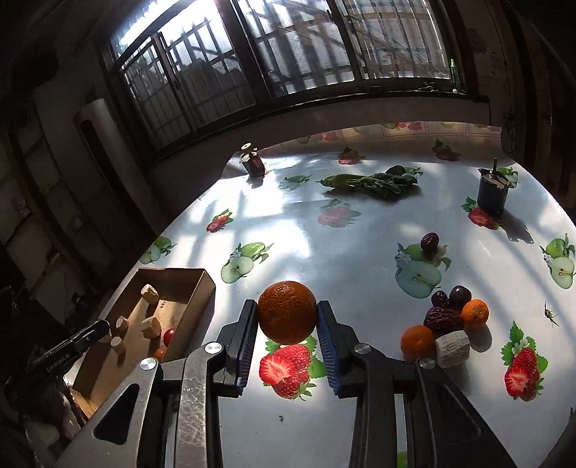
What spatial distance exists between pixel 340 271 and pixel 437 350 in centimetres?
15.6

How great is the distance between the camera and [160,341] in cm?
26.7

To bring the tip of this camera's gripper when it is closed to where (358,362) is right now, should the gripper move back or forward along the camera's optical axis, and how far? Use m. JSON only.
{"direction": "back", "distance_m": 0.060}

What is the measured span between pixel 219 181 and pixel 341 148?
0.385m

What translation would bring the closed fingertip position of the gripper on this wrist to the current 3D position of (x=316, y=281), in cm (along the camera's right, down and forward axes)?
(3.9, 0.5, 14.4)

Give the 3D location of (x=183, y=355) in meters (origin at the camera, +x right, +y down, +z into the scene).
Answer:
(-0.132, 0.140, 0.243)

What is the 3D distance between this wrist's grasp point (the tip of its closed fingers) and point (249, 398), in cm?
13.2

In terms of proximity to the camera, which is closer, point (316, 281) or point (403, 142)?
point (316, 281)

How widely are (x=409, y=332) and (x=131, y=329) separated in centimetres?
41.3

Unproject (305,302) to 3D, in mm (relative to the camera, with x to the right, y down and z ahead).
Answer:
(10, 27, 109)

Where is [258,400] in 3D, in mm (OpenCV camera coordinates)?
(-26, 150, 181)

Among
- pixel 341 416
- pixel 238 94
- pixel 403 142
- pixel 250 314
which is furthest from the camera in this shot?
pixel 238 94

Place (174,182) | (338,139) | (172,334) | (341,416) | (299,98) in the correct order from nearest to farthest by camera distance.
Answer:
(341,416), (172,334), (338,139), (299,98), (174,182)

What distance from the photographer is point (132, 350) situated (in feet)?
0.871

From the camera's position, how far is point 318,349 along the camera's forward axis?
0.206 meters

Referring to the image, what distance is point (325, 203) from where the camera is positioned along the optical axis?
40.1 cm

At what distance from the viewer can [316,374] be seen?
0.187m

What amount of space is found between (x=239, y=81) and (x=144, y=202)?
126.7 cm

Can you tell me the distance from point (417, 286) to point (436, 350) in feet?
0.288

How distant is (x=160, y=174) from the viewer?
1684mm

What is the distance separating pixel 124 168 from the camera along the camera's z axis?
4.667 ft

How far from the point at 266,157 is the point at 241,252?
1.402 ft

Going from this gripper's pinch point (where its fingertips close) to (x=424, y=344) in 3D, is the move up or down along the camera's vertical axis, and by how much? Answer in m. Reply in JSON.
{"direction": "down", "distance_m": 0.046}

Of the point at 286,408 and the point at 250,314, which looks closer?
the point at 250,314

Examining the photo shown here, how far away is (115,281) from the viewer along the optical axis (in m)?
1.366

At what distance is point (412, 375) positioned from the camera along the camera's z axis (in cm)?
6.1

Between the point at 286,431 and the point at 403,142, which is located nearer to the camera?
the point at 286,431
